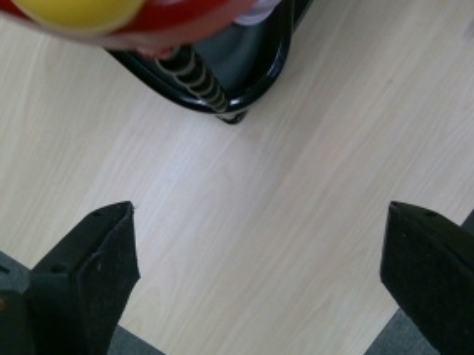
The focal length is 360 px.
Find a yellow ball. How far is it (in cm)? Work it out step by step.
Position in the image: (54, 15)
Edge pixels: (30, 17), (133, 17)
Apparent size = 133 − 30 = 103 px
Physical size ≈ 1.8 cm
Distance from the camera = focal length × physical size ÷ apparent size = 360 × 1.8 ÷ 103 = 6.3 cm
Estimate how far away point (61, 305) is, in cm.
6.5
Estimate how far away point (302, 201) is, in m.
0.406
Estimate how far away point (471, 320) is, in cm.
6.7
